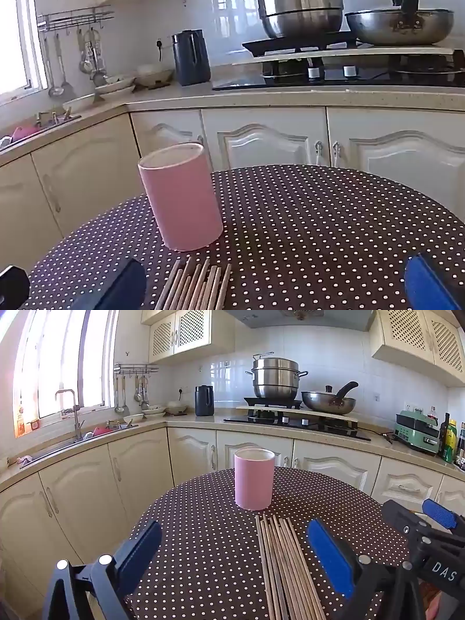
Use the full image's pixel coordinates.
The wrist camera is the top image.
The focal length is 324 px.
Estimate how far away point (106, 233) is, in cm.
42.0
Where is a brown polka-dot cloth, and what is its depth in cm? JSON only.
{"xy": [326, 290], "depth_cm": 27.9}
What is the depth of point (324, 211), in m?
0.409
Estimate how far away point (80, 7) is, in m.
1.327
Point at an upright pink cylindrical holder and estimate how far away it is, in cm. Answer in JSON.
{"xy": [181, 201], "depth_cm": 34.3}
